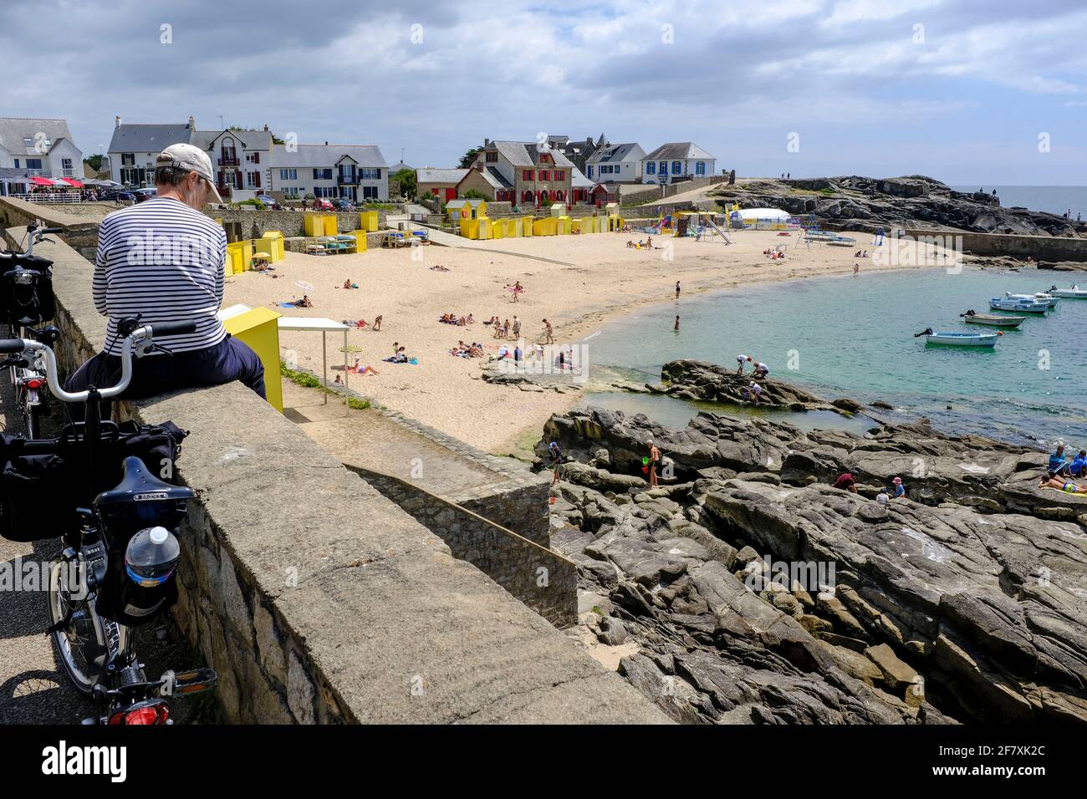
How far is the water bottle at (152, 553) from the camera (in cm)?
262.7
